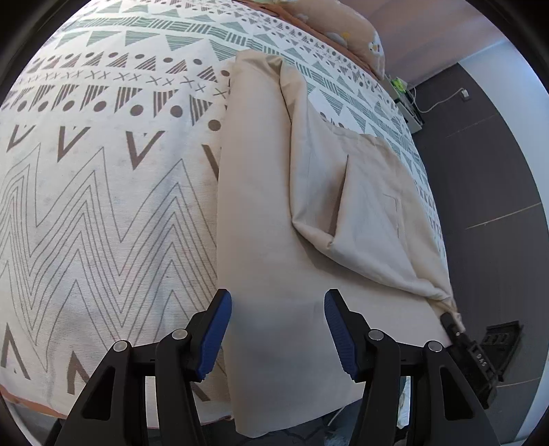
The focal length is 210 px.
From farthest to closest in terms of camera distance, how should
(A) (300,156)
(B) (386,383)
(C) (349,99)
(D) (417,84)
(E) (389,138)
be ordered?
(D) (417,84), (E) (389,138), (C) (349,99), (A) (300,156), (B) (386,383)

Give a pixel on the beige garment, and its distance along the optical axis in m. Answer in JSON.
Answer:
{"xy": [274, 212], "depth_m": 0.167}

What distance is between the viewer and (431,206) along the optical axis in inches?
22.49

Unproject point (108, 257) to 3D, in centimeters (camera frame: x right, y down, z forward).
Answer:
(-12.0, 2.3, 11.7)

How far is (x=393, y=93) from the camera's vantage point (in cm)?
114.4

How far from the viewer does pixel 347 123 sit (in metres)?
0.384

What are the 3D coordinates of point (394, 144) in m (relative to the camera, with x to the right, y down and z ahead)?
(0.348, -0.237, 0.521)

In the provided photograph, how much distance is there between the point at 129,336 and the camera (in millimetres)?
107

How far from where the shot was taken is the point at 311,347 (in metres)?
0.127

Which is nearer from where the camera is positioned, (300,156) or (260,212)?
(260,212)

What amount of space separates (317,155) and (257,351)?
7.77 inches

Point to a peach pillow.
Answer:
[347, 29]

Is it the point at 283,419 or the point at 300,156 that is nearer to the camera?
the point at 283,419

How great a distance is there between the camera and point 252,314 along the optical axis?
12.3 centimetres

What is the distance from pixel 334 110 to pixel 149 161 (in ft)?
1.178

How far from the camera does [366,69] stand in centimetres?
72.5

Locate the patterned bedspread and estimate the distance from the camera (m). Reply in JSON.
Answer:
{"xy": [102, 191], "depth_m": 0.126}

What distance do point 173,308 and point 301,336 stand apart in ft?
0.310

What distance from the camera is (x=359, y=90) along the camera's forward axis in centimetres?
52.6

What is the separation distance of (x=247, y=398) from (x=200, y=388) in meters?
0.048
